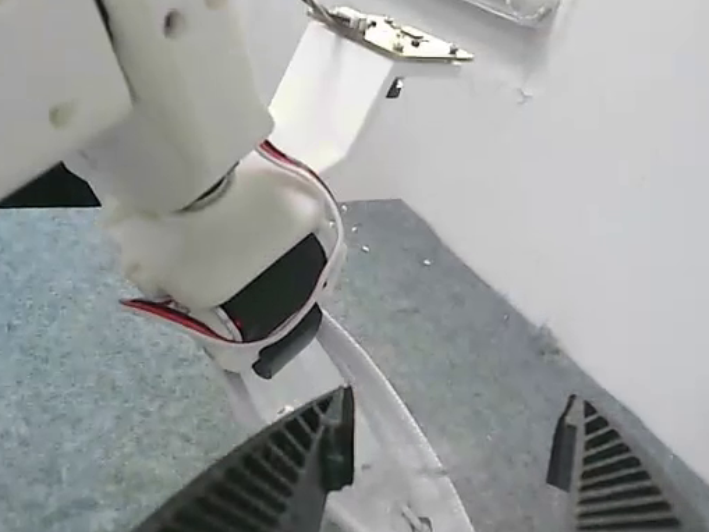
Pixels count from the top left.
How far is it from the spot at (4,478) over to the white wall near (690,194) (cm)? 47.6 cm
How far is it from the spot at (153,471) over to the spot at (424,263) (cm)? 31.5 cm
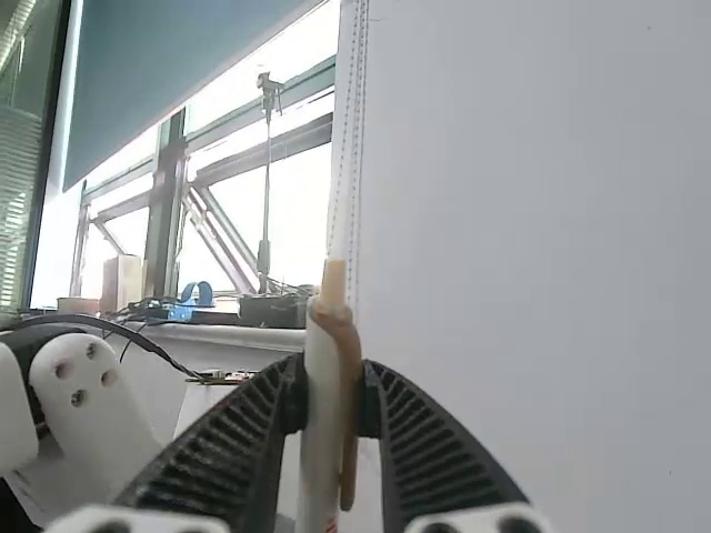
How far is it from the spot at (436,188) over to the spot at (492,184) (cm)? 8.1 cm
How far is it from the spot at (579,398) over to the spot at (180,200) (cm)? 152.5 cm
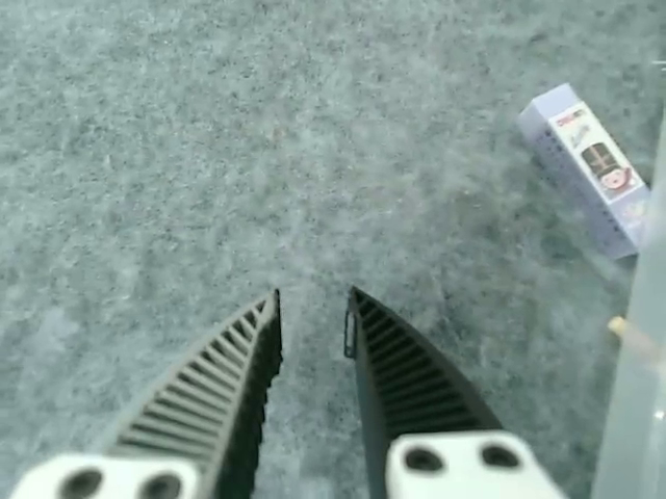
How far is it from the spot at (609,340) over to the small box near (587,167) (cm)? 5.9 cm
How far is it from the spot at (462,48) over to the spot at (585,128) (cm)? 5.7 cm
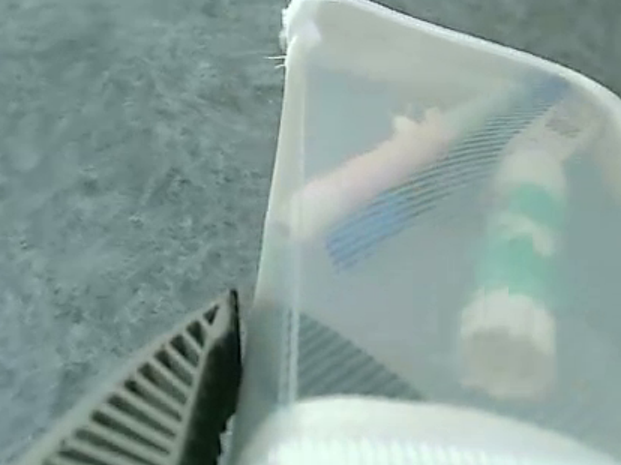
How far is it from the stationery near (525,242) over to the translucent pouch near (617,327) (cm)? 4.2 cm
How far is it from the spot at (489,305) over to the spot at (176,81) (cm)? 13.5 cm
